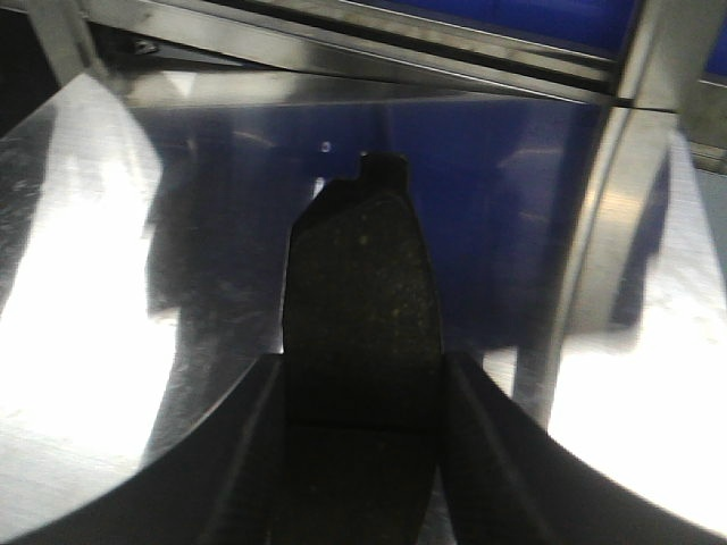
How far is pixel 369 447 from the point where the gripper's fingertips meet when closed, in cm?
1.2

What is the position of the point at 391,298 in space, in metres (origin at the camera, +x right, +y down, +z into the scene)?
(0.006, 0.009, 0.119)

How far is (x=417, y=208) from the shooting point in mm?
448

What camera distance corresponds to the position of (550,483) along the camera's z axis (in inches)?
2.82

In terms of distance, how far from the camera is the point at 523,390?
0.330m

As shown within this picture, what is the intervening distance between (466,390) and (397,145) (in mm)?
425

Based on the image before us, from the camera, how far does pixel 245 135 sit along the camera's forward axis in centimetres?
52.1

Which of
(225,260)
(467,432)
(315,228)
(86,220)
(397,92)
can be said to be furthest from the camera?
(397,92)

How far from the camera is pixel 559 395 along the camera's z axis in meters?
0.327

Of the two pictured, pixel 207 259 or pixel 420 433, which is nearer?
pixel 420 433

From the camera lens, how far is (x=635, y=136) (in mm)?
509

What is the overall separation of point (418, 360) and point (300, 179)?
37.2 cm

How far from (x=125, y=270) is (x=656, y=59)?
0.482 metres

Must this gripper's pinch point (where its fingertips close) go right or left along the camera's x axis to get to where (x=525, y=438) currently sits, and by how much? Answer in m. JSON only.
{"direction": "right", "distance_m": 0.024}

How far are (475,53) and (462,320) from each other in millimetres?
345

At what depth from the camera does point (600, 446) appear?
1.004 feet

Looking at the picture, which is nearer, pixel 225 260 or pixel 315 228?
pixel 315 228

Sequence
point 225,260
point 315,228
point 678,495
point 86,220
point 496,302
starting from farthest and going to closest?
point 86,220
point 225,260
point 496,302
point 678,495
point 315,228

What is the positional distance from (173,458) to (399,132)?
47.1cm

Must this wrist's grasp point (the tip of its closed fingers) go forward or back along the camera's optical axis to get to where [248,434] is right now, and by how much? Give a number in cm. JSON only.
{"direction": "back", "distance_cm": 3.5}

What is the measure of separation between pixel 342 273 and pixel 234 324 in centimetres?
26.6

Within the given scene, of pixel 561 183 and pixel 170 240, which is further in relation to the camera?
pixel 561 183

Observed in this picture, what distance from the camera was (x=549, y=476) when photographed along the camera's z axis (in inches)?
2.89

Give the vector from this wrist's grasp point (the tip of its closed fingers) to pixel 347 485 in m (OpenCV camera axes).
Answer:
(-0.003, 0.020, 0.001)

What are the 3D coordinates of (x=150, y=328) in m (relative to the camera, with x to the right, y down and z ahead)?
(-0.138, 0.048, 0.367)

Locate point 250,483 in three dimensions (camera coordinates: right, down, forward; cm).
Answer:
(-1.6, 3.3, 8.1)

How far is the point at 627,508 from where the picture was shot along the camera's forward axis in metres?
0.066
